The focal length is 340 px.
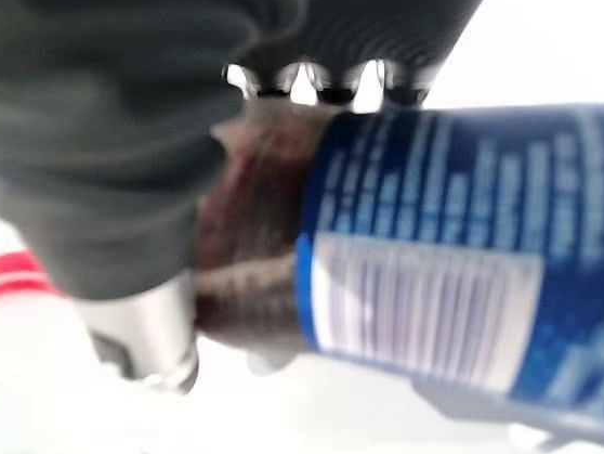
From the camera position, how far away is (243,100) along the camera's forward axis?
60 millimetres

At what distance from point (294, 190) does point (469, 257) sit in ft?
0.128

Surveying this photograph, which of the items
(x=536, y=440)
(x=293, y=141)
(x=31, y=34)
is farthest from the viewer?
(x=536, y=440)

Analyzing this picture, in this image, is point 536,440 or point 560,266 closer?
point 560,266

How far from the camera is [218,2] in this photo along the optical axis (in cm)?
4.7

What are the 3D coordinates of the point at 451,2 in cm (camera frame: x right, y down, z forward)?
(2.6, -4.0, 6.6)

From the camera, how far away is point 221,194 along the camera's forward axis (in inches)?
3.44

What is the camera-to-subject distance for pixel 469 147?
0.070 meters

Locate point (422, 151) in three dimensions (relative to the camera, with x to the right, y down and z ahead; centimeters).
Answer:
(2.4, -1.5, 7.2)

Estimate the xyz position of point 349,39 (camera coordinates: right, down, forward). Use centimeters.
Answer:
(1.0, -4.0, 7.8)

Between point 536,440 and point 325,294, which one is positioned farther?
point 536,440

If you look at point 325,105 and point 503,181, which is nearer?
point 503,181

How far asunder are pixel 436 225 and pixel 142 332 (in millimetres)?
65

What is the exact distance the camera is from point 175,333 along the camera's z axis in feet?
0.256

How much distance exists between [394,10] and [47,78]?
0.059 metres

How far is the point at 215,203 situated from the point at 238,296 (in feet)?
0.081

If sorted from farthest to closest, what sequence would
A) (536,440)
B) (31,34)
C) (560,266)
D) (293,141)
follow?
(536,440) > (293,141) > (560,266) > (31,34)

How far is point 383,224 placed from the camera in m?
0.069

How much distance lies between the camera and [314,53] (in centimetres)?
8.3

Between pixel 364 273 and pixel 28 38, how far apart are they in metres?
0.062

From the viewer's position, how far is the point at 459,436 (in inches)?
6.31

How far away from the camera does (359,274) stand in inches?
2.77

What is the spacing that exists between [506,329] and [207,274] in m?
0.067
